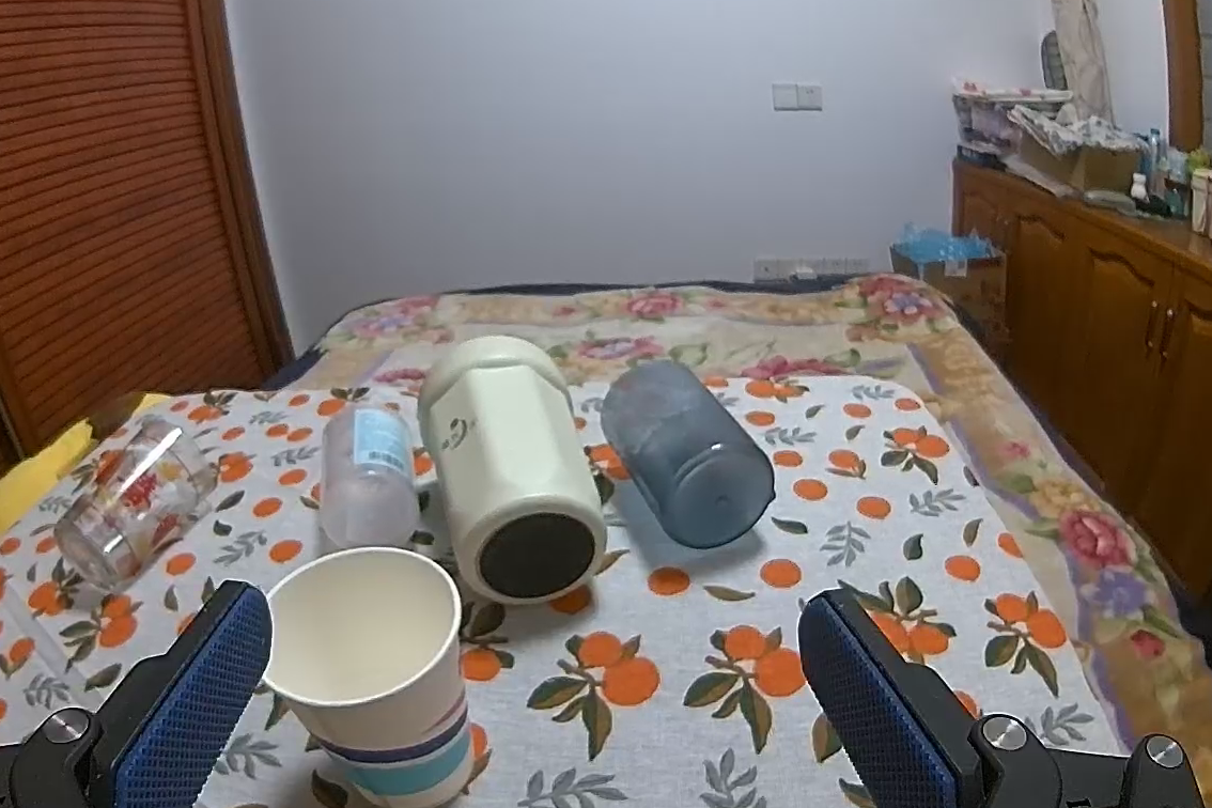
### In image pixels, stepping by dx = x of the paper cup minus x of the blue tumbler moves you which way, left or right?
left

### A horizontal scan of the image sees the blue tumbler before the paper cup. At which edge, right or left, does the scan finish?
left

### Reading the picture as a north-up map, is the blue tumbler further north than the paper cup?
yes

